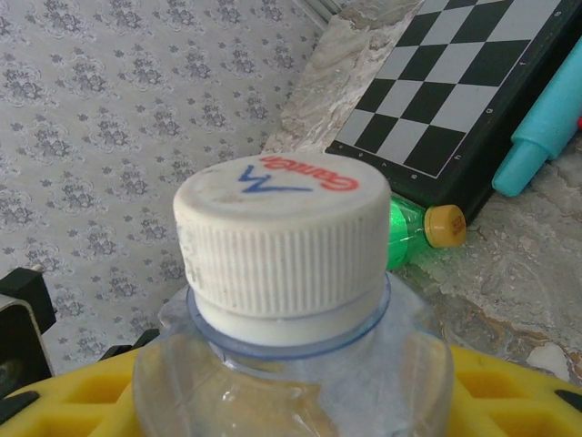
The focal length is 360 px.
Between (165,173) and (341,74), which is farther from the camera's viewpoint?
(165,173)

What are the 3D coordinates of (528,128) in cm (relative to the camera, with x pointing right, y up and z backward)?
(16.1, 6.1, -24.0)

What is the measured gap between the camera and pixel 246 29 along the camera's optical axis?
64.6cm

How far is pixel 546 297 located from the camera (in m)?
0.218

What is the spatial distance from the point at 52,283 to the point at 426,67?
61.1cm

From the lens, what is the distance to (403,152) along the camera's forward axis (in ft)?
1.011

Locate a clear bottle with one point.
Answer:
(288, 272)

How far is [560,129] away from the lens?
231 mm

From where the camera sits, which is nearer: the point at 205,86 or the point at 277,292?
the point at 277,292

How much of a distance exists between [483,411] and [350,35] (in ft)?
2.021

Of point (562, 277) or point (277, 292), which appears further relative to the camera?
point (562, 277)

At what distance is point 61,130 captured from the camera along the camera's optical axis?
0.533 m

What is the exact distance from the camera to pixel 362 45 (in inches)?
20.91

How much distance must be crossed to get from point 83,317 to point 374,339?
658 mm

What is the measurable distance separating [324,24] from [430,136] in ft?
1.734

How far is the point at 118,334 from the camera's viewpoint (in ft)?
2.056

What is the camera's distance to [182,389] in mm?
65

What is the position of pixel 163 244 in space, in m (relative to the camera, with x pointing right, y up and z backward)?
(-0.232, -0.046, -0.638)
